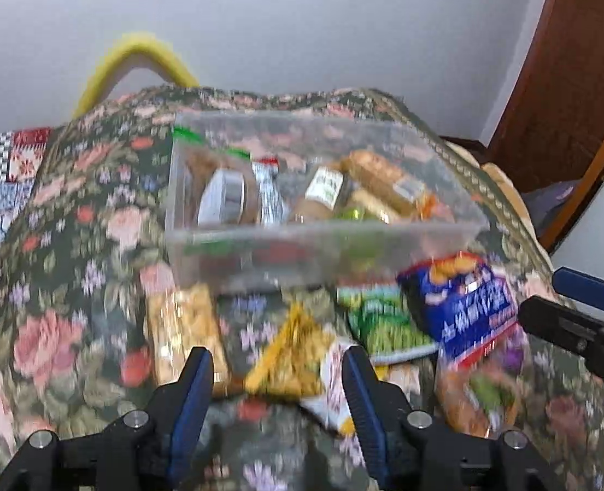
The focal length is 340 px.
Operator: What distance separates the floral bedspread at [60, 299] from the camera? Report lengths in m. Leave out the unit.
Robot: 0.212
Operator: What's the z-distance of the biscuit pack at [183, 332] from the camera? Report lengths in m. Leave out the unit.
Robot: 0.191
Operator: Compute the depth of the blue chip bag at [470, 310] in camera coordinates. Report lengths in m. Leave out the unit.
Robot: 0.225
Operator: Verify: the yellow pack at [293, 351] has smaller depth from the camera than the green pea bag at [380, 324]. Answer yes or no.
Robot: Yes.
